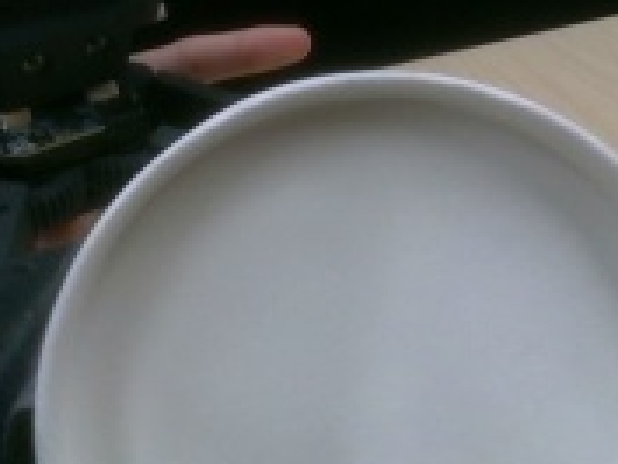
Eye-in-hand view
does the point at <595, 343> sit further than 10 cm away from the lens No
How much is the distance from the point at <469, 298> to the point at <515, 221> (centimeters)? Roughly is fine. 1 cm
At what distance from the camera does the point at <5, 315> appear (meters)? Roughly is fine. 0.08 m
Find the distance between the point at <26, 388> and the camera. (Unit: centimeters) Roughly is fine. 7 cm
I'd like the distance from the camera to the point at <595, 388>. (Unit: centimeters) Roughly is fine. 8 cm
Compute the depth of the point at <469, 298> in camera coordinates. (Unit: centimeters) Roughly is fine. 8 cm
